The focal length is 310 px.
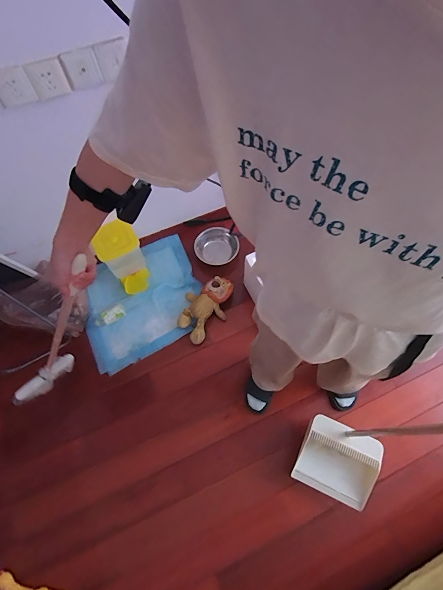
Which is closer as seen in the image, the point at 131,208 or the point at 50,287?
the point at 131,208

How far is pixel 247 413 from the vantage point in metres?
1.226

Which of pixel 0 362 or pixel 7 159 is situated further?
pixel 0 362

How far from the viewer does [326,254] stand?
0.265 meters

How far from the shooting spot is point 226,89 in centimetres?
20.4

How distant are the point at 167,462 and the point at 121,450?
188 mm

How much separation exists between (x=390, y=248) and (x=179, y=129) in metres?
0.207

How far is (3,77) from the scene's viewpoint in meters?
0.752

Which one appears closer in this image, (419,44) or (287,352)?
(419,44)

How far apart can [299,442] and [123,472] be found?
0.688 m

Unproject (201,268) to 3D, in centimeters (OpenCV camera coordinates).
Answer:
(-9.5, -12.8, 149.7)

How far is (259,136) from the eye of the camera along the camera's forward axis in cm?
22.7

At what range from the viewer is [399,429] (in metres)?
0.712

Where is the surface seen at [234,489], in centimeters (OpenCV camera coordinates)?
(4.9, 71.3, 112.7)

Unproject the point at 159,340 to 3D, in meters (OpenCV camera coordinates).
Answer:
(-0.273, 0.200, 1.360)

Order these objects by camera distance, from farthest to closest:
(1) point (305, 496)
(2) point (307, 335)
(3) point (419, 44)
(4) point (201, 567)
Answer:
(1) point (305, 496)
(4) point (201, 567)
(2) point (307, 335)
(3) point (419, 44)

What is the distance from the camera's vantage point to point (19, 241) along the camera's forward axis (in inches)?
49.66

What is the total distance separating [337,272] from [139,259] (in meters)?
1.236

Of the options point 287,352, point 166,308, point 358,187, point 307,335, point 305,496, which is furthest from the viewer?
point 166,308

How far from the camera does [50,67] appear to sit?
790 mm

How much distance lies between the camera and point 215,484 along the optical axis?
1.120 m

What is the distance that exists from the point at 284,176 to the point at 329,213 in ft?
0.148
